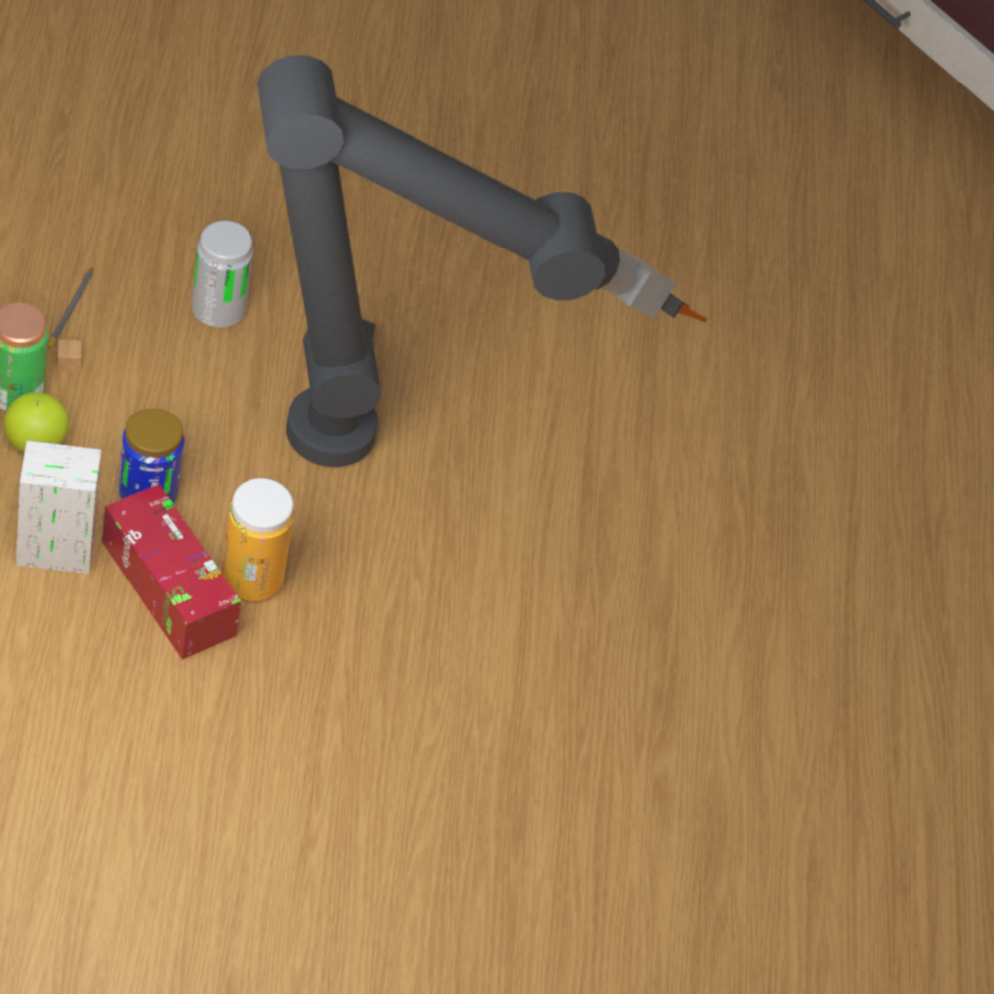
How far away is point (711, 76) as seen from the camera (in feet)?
14.409

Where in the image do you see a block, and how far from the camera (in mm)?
(69,355), 3879 mm

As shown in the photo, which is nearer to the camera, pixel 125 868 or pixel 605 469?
pixel 125 868

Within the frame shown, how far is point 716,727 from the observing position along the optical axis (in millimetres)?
3715

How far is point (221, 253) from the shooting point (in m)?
3.876

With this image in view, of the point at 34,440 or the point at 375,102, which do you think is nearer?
the point at 34,440

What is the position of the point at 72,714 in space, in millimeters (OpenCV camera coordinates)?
(-483, 247, 3594)

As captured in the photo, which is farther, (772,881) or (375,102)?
(375,102)

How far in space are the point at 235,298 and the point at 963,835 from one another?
43.72 inches

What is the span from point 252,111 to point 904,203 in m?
0.889

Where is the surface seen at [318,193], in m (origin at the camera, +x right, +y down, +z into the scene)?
(-0.198, -0.336, 3.502)

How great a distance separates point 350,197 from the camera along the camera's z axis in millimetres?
4150

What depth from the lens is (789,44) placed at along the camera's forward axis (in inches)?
175.40

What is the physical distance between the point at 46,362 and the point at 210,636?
1.376ft

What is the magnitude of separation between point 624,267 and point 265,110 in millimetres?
485

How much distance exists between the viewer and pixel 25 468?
3.596 m

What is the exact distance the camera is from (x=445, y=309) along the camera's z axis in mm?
4054

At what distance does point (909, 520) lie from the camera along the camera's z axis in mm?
3953
